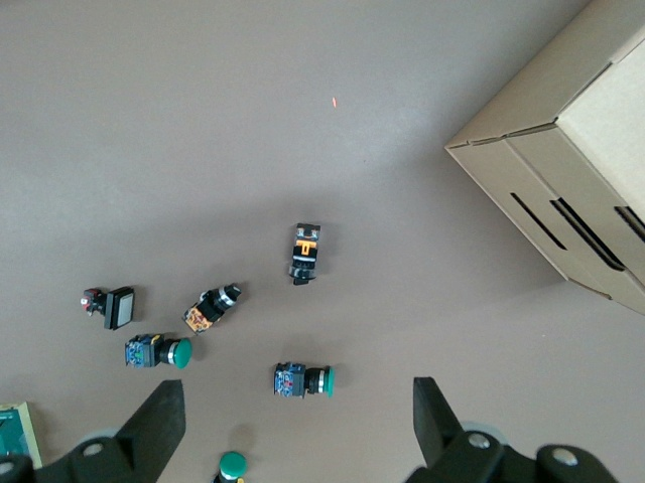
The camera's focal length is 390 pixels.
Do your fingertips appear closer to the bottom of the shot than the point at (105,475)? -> No.
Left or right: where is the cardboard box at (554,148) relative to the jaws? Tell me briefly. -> Right, as far as I can tell.
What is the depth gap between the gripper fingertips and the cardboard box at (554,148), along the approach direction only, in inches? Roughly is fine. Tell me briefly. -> Close to 4 inches.
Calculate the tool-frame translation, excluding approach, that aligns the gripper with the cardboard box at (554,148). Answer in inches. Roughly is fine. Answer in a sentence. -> It's 7 inches to the right and 4 inches up in the gripper's frame.
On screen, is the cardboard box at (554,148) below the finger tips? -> No.
